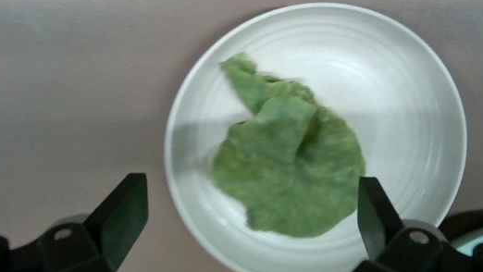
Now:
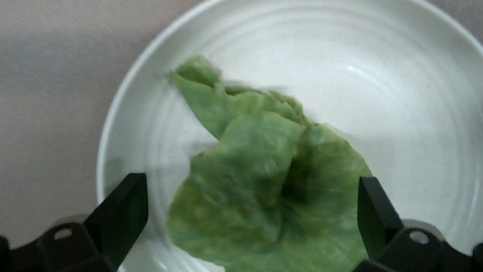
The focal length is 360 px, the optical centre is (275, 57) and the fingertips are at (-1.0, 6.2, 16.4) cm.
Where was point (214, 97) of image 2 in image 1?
[253, 83]
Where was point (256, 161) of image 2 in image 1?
[282, 130]
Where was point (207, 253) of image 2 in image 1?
[239, 194]
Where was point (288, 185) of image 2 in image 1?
[301, 148]
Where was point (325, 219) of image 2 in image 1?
[324, 174]
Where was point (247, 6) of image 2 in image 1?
[282, 20]
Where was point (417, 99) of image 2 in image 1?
[394, 93]
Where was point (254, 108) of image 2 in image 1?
[283, 93]
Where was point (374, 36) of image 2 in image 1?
[369, 47]
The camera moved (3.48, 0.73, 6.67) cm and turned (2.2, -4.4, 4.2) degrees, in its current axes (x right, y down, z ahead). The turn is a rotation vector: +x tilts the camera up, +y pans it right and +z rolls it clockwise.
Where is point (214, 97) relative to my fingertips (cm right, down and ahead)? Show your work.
Same point in image 1: (253, 83)
Lens distortion: small
Corrected for the turn = (253, 83) rotated by (-2.2, 4.4, -4.2) degrees = (283, 97)
Parallax in x = 283 − 214 = 69 px
Pixels from centre = 283 − 275 = 8 px
Depth = (focal length × move right − pixels from centre × move ahead) / parallax = (360 × 3.48 − 8 × 6.67) / 69 = (1252.8 − 53.36) / 69 = 1199.44 / 69 = 17.4 cm
Right of the camera = (x − centre x) × depth / focal length = (214 − 275) × 17.4 / 360 = -2.9 cm
Down from the camera = (y − centre y) × depth / focal length = (97 − 57) × 17.4 / 360 = 1.9 cm
Offset = (right, down, depth) − fingertips = (-2.9, 1.9, 17.4) − (-1.0, 6.2, 16.4) = (-1.9, -4.3, 1.0) cm
Is that point where the fingertips would close? no
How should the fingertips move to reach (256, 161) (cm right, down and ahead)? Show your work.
Same point in image 1: (282, 130)
Lens distortion: small
Corrected for the turn = (282, 130) rotated by (-2.2, 4.4, -4.2) degrees = (316, 143)
Parallax in x = 316 − 256 = 60 px
Pixels from centre = 316 − 275 = 41 px
Depth = (focal length × move right − pixels from centre × move ahead) / parallax = (360 × 3.48 − 41 × 6.67) / 60 = (1252.8 − 273.47) / 60 = 979.33 / 60 = 16.3 cm
Right of the camera = (x − centre x) × depth / focal length = (256 − 275) × 16.3 / 360 = -0.9 cm
Down from the camera = (y − centre y) × depth / focal length = (161 − 57) × 16.3 / 360 = 4.7 cm
Offset = (right, down, depth) − fingertips = (-0.9, 4.7, 16.3) − (-1.0, 6.2, 16.4) = (0.1, -1.5, -0.1) cm
Is that point where the fingertips would close? maybe
